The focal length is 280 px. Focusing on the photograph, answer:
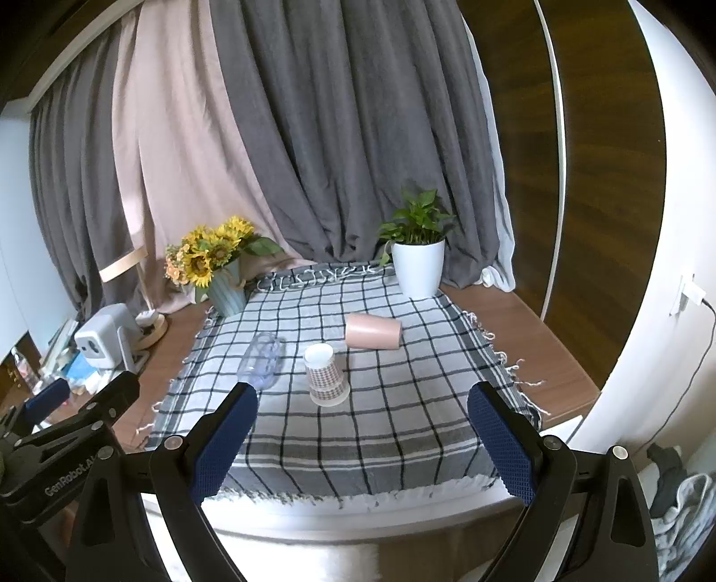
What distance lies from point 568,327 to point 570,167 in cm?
33.2

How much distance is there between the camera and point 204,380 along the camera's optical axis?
0.527m

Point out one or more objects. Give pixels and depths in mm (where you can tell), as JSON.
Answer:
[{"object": "patterned paper cup", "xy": [325, 374], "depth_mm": 424}, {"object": "pink cup", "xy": [373, 331], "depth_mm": 535}, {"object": "clear plastic cup", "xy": [262, 361]}]

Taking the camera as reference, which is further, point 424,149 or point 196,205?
point 196,205

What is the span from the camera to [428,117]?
58.1 centimetres

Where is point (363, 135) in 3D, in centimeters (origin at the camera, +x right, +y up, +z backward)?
(0.4, 46.8, -64.6)

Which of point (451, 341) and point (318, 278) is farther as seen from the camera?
point (318, 278)

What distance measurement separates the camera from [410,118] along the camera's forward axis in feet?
1.872

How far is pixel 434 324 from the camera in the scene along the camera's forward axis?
2.016 ft

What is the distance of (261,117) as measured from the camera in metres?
0.572

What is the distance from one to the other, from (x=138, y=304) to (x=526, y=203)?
1.331 metres

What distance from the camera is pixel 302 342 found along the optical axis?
61.4cm

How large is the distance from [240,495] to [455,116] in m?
0.989

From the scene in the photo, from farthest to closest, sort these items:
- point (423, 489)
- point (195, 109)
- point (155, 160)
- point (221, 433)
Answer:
point (155, 160) → point (195, 109) → point (423, 489) → point (221, 433)

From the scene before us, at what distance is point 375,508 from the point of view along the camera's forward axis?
18.42 inches

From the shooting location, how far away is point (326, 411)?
442 mm

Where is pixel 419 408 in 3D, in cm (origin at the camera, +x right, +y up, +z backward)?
(9.3, -16.5, -42.4)

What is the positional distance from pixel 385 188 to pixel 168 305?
86.6 cm
